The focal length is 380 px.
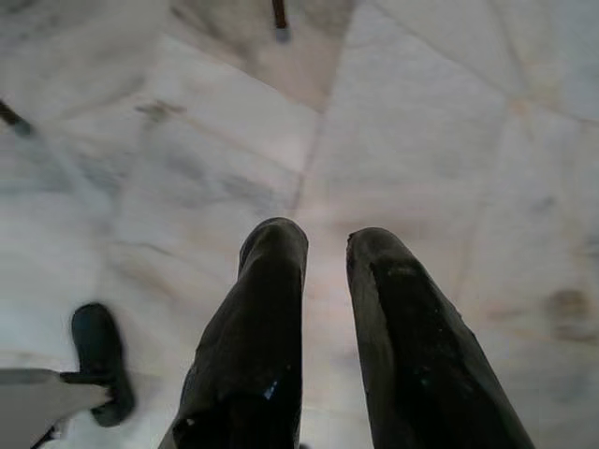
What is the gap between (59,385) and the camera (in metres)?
0.49

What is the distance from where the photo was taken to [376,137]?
69.1 centimetres

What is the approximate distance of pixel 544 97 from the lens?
797 millimetres

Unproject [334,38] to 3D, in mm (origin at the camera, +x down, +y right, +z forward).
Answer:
(-337, 71, 698)

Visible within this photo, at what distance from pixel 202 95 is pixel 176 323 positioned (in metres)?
0.40

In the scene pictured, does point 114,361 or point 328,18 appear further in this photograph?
point 328,18

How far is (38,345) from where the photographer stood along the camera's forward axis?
0.64 meters

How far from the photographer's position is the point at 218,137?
2.214 ft

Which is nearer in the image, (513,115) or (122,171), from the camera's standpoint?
(122,171)

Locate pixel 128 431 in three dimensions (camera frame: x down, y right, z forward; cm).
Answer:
(35.7, -28.3, 63.6)

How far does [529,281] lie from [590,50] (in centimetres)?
54.2

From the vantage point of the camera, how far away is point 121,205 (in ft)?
2.16

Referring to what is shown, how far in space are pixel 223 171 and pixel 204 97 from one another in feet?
0.46

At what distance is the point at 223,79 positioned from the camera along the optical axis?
68.2 cm

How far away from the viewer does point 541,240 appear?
2.450ft

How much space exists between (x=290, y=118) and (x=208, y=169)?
17.5 cm
